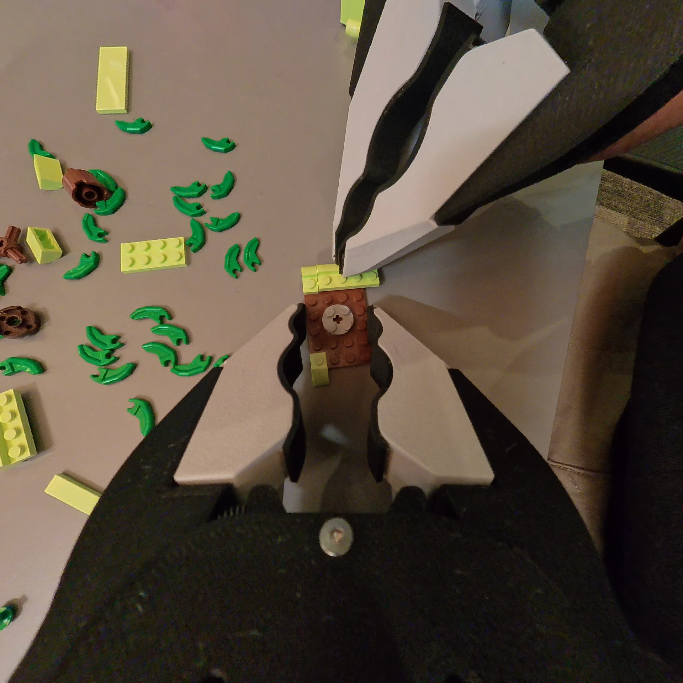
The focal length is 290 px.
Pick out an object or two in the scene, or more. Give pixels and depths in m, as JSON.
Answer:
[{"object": "brown studded plate", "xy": [343, 347], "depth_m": 0.147}, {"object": "lime plate", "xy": [355, 279], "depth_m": 0.151}]

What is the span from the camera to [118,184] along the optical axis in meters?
0.162

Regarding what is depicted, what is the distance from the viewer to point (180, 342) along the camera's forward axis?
0.146 metres

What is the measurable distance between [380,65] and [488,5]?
3.3 cm

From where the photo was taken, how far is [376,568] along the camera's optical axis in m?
0.046

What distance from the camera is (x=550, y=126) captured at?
0.062 metres

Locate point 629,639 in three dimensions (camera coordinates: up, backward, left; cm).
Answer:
(-4.4, -4.3, -4.3)

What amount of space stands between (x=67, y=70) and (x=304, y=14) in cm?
15.6

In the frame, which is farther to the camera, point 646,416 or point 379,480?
point 646,416

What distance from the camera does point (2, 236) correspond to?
15.2 centimetres

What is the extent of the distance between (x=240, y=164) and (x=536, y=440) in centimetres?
22.3

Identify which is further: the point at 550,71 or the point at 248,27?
the point at 248,27

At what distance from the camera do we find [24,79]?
6.80 inches

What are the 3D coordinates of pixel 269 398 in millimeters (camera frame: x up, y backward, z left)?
(-17, -84, 21)

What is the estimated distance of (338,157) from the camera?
17.5cm

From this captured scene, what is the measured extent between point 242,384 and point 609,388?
7.80 inches

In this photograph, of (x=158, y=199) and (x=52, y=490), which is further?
(x=158, y=199)

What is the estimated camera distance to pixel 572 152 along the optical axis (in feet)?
0.205
